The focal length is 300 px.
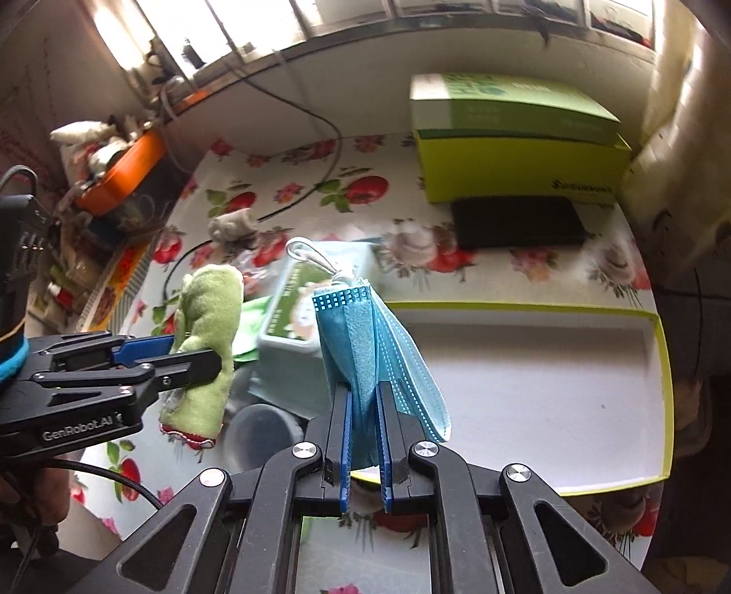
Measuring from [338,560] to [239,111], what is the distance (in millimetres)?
694

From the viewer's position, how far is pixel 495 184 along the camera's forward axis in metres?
0.32

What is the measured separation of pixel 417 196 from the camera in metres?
0.38

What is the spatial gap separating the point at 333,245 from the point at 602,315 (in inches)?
10.41

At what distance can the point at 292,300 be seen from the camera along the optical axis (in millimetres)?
257

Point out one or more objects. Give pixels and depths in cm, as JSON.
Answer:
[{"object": "folded blue face mask", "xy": [365, 348], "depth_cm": 11.9}, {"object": "orange tray", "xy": [122, 178], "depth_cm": 43.3}]

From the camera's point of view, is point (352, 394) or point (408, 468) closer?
point (408, 468)

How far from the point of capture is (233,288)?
0.17 meters

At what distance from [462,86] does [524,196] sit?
154 millimetres

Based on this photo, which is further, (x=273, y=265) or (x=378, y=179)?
(x=378, y=179)

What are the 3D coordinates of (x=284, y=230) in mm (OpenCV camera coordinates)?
(-117, -97, 418)

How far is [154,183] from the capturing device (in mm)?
541

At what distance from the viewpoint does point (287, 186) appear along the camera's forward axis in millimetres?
486

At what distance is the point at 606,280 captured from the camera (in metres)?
0.25

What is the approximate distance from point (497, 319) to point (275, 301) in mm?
199

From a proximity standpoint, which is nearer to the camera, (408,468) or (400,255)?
(408,468)

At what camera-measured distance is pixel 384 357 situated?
0.400ft

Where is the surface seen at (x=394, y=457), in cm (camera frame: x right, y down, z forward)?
(0.8, 4.2, 7.0)
